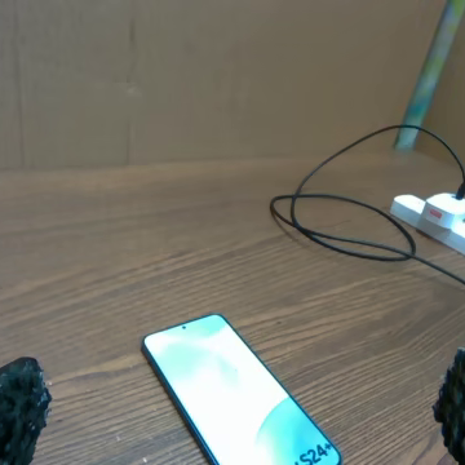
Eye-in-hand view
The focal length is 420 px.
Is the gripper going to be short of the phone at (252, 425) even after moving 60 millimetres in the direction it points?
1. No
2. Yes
2.
